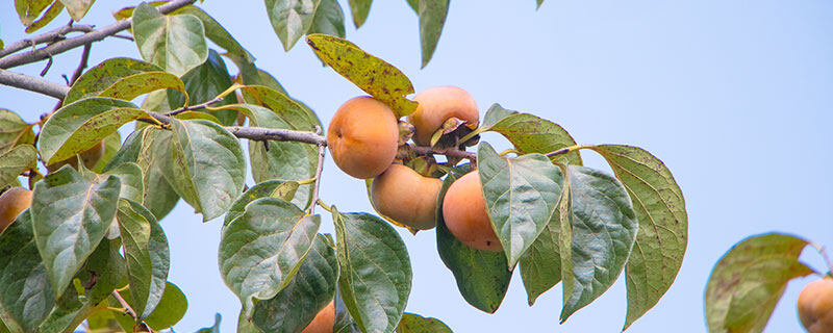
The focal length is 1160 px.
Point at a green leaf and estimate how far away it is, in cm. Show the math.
Location: (597, 234)
Endpoints: (588, 303), (603, 174)
Span in pixels = sqrt((603 - 588)^2 + (303 - 174)^2) = 130 px
Physical span ≈ 8.3 cm
Depth = focal length * physical span / span in pixels = 1160 * 8.3 / 130 = 74.1 cm
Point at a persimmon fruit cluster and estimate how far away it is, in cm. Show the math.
Location: (398, 180)
Endpoints: (348, 101), (500, 249)
Span in pixels = sqrt((500 - 348)^2 + (249 - 101)^2) = 212 px
Physical span ≈ 14.7 cm
Depth = focal length * physical span / span in pixels = 1160 * 14.7 / 212 = 80.4 cm
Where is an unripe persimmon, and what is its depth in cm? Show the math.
Location: (363, 137)
Endpoints: (361, 178), (365, 96)
Span in pixels = sqrt((365 - 361)^2 + (178 - 96)^2) = 82 px
Physical span ≈ 5.7 cm
Depth = focal length * physical span / span in pixels = 1160 * 5.7 / 82 = 80.6 cm
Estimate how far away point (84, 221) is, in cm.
70.0
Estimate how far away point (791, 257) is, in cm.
61.2
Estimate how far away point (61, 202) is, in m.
0.709
